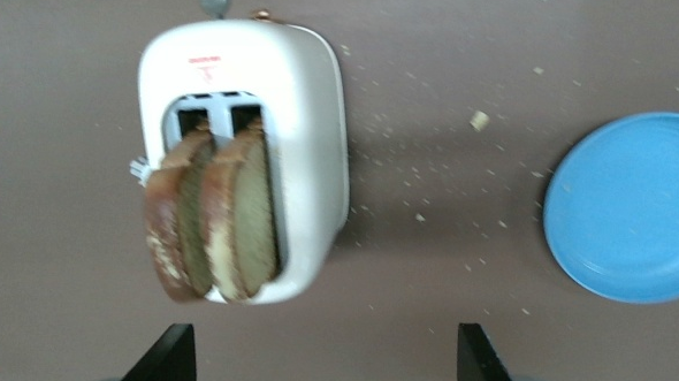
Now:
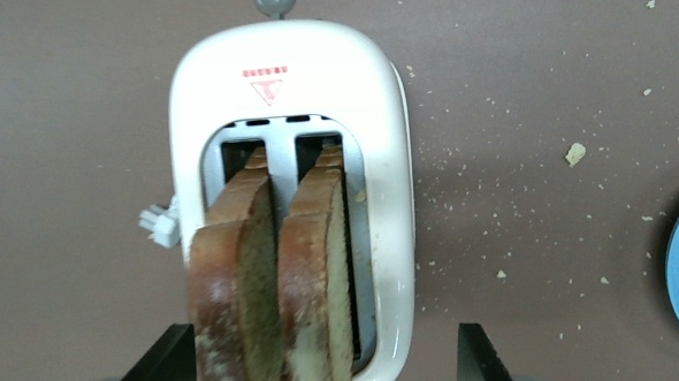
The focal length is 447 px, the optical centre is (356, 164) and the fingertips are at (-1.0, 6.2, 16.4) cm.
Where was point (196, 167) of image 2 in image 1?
[159, 128]
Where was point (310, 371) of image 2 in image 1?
[221, 261]
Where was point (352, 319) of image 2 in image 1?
[274, 240]
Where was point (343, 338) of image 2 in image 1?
[261, 250]
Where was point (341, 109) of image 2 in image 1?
[259, 88]
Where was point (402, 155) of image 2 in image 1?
[308, 122]
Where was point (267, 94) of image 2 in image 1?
[207, 76]
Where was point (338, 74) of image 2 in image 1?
[257, 62]
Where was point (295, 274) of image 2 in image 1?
[210, 199]
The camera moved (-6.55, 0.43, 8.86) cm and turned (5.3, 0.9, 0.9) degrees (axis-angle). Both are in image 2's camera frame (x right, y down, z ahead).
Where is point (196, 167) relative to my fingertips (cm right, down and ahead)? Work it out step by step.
Match in image 1: (159, 128)
Lens distortion: small
With the camera's turn undone = (159, 128) rotated by (-5.3, -0.9, -0.9) degrees = (151, 172)
Parallax in x = 151 − 196 = -45 px
Pixels from centre = 151 − 356 = -205 px
Depth = (focal length × move right − pixels from centre × move ahead) / parallax = (447 × (-6.55) − (-205) × 8.86) / (-45) = (-2927.85 − (-1816.3)) / (-45) = -1111.55 / (-45) = 24.7 cm
Right of the camera = (x − centre x) × depth / focal length = (196 − 356) × 24.7 / 447 = -8.8 cm
Down from the camera = (y − centre y) × depth / focal length = (167 − 164) × 24.7 / 447 = 0.2 cm
Offset = (right, down, depth) − fingertips = (-8.8, 0.2, 24.7) − (-1.0, 6.2, 16.4) = (-7.8, -6.0, 8.3) cm
If I closed now, would that point be between the fingertips? no
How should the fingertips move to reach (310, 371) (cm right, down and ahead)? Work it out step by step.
Match in image 1: (221, 261)
Lens distortion: small
With the camera's turn undone = (221, 261) rotated by (-5.3, -0.9, -0.9) degrees = (212, 308)
Parallax in x = 212 − 310 = -98 px
Pixels from centre = 212 − 356 = -144 px
Depth = (focal length × move right − pixels from centre × move ahead) / parallax = (447 × (-6.55) − (-144) × 8.86) / (-98) = (-2927.85 − (-1275.84)) / (-98) = -1652.01 / (-98) = 16.9 cm
Right of the camera = (x − centre x) × depth / focal length = (310 − 356) × 16.9 / 447 = -1.7 cm
Down from the camera = (y − centre y) × depth / focal length = (371 − 164) × 16.9 / 447 = 7.8 cm
Offset = (right, down, depth) − fingertips = (-1.7, 7.8, 16.9) − (-1.0, 6.2, 16.4) = (-0.7, 1.6, 0.5) cm
If I closed now, would that point be between the fingertips? maybe
